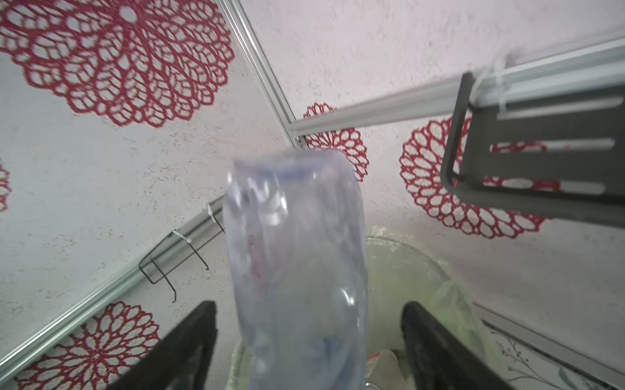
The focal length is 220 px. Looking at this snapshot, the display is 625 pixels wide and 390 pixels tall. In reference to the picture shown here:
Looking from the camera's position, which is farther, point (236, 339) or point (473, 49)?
point (236, 339)

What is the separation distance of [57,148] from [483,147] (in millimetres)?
637

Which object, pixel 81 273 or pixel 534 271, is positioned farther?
pixel 81 273

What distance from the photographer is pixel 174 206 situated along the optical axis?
19.04 inches

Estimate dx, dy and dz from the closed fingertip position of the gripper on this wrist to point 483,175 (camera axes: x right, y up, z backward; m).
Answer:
(0.174, 0.066, -0.125)

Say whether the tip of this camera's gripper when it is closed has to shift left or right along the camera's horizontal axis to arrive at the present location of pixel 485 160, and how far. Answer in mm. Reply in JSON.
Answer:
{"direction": "right", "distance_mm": 179}

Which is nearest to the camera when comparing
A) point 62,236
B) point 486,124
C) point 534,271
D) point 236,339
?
point 486,124

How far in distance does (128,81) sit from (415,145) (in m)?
0.54

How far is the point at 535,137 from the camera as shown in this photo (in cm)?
19.7

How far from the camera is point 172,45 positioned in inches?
17.63

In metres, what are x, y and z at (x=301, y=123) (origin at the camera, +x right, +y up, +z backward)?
(-0.019, 0.149, -0.516)

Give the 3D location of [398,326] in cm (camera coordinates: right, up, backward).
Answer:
(15.8, -22.6, -38.9)

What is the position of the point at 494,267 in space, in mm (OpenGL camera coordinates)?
(326, -126, -385)

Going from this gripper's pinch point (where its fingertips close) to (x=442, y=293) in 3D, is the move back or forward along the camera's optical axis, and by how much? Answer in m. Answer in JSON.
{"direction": "forward", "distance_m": 0.128}

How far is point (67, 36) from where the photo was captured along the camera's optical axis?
14.50 inches

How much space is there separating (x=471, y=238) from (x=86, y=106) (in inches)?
28.43

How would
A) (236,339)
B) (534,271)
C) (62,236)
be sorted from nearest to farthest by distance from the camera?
(534,271) < (62,236) < (236,339)

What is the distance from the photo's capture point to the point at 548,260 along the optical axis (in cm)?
31.3

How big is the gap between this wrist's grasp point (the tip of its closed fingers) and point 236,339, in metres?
0.63

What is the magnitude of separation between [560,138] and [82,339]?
0.76 metres

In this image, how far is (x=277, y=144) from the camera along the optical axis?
600mm

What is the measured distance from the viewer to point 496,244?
36.0 centimetres

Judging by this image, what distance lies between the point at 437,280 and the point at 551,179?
0.429 ft

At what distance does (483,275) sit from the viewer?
414 mm

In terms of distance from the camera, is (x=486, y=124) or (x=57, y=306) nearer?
(x=486, y=124)

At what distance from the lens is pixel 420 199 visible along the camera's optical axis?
0.42 m

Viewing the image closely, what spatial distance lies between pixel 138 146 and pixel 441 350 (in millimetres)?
549
